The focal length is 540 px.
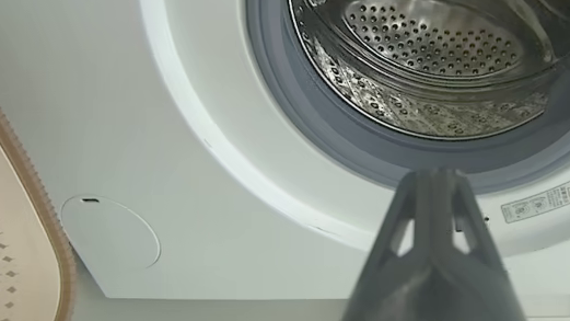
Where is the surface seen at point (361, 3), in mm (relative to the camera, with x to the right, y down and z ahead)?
(114, -241, 830)

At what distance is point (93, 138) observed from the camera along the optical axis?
591 mm

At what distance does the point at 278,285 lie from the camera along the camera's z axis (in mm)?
646

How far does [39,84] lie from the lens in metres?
0.570

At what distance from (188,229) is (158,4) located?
247mm

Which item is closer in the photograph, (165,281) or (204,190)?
(204,190)

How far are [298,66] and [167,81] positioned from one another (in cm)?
11.3

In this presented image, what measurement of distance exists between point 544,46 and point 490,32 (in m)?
0.086

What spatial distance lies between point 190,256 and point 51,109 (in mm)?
207

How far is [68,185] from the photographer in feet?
2.114

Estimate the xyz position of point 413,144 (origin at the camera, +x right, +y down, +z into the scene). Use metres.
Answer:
(0.127, -0.017, 0.543)

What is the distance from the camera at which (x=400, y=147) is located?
1.787 ft

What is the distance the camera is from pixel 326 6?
2.793 ft

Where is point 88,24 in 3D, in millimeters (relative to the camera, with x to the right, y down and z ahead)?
(-160, -114, 512)

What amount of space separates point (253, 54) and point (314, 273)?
25.6cm

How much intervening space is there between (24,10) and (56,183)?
7.67 inches

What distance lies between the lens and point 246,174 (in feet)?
1.865

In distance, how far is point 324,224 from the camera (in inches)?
22.82

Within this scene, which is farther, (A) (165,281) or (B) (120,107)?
(A) (165,281)

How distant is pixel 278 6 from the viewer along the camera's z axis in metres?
0.469
